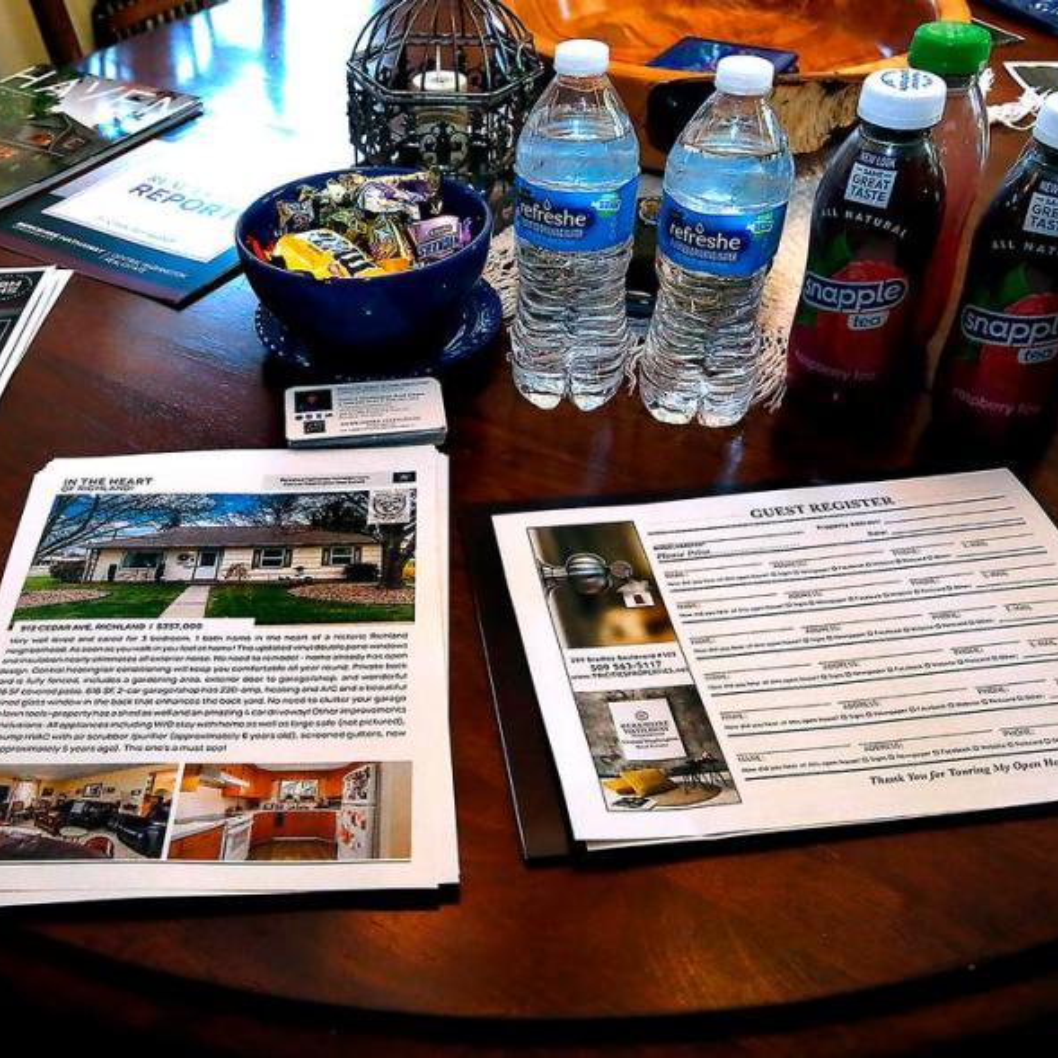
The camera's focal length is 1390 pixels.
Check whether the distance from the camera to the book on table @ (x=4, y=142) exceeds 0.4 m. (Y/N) Y
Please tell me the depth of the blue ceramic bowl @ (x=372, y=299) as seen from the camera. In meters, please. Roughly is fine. 0.71
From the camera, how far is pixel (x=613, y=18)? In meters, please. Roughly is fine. 1.14
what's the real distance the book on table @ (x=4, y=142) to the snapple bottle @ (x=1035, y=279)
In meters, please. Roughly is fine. 0.71
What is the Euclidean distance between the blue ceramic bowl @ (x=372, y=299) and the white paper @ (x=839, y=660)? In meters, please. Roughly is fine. 0.30
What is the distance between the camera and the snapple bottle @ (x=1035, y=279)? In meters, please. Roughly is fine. 0.64
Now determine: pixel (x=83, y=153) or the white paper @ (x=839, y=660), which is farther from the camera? pixel (x=83, y=153)
